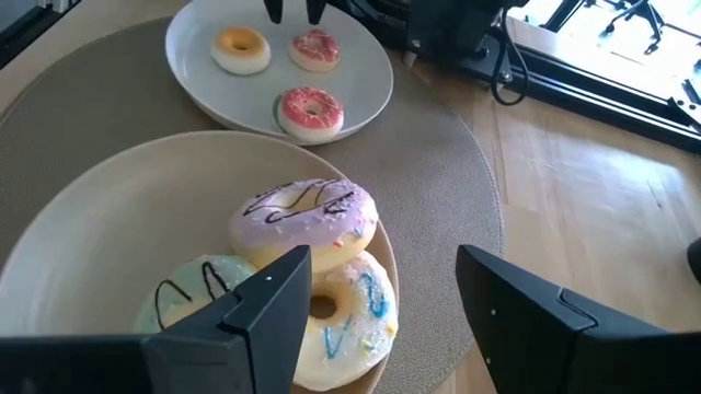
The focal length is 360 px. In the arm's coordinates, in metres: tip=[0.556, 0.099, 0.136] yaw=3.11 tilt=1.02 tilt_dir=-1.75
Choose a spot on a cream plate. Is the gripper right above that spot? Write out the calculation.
Cream plate: at (66, 241)
Going straight down, the gripper lands at: (338, 336)
Gap right in the image ≈ -0.147 m
Gap up in the image ≈ 0.043 m
Image right, in the arm's axes = (cos(yaw), sin(yaw)) = (cos(3.11), sin(3.11)) = (-1.000, 0.032)
Image up, in the arm's axes = (-sin(yaw), cos(yaw)) = (-0.032, -1.000)
Move = gap right × image right + gap up × image up = -0.147 × (-1.000, 0.032) + 0.043 × (-0.032, -1.000) = (0.146, -0.048) m
Goal = tip + move = (0.556, 0.099) + (0.146, -0.048) = (0.702, 0.051) m
Length of the move = √(0.146² + (-0.048)²) = 0.154 m
Lined up (within 0.02 m)? 0.154 ≥ 0.02, so no
